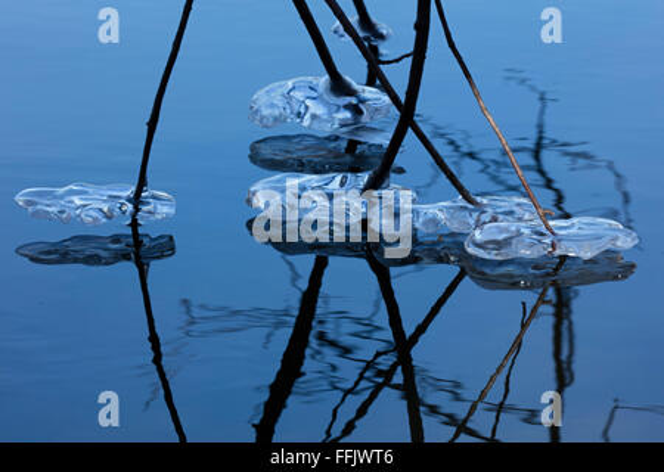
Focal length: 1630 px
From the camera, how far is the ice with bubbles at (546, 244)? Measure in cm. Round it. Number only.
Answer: 141
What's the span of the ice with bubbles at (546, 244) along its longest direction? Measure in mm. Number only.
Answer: 150
